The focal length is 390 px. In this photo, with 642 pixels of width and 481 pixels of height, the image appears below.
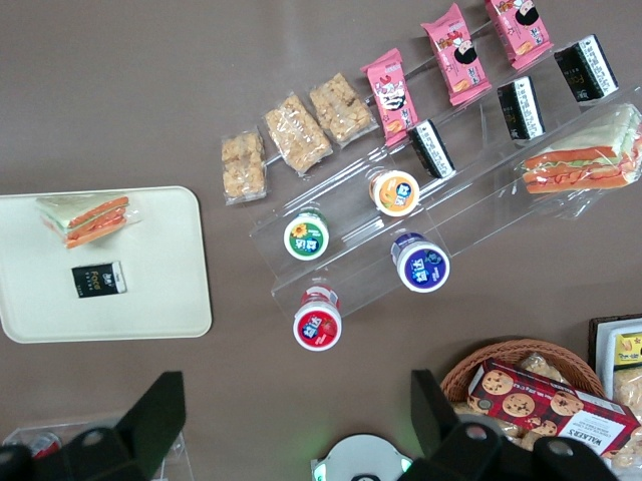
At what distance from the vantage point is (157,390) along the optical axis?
12.2 centimetres

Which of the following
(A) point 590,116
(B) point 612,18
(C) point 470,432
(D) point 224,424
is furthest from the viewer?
(D) point 224,424

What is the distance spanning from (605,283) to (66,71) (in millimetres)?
956

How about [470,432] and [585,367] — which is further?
[585,367]

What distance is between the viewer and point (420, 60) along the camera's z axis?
0.592 meters

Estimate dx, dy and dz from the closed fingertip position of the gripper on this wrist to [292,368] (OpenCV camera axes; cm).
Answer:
(-5.0, 17.7, 54.5)

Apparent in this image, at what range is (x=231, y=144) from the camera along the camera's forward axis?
601 millimetres

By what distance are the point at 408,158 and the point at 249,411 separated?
21.14 inches

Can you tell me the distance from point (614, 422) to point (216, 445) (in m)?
0.683

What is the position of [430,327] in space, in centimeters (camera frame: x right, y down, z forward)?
(18.5, 15.1, 67.8)

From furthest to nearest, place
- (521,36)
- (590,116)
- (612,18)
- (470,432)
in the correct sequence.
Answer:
(612,18)
(521,36)
(590,116)
(470,432)

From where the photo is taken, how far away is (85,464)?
0.085m

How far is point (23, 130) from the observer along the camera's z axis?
0.628m

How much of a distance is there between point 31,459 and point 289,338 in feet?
1.979

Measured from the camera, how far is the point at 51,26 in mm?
597

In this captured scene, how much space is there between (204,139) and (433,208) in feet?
1.273

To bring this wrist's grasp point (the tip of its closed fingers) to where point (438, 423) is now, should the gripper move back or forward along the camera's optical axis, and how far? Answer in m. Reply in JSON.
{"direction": "back", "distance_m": 0.051}

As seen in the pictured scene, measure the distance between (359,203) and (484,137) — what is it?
0.221 meters

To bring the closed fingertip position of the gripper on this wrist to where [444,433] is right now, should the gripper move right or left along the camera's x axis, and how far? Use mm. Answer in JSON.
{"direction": "right", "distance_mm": 42}

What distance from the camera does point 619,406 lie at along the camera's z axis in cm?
62.0

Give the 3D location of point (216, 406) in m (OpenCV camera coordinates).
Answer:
(-0.204, 0.309, 0.718)

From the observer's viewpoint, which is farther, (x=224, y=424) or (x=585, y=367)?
(x=224, y=424)

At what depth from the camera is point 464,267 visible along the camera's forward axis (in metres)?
0.656

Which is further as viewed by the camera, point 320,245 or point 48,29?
point 48,29

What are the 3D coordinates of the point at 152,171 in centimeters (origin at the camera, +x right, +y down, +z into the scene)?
(-28.5, -11.5, 63.7)

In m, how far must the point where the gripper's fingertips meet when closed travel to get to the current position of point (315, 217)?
0.338

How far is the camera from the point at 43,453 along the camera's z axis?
2.287 ft
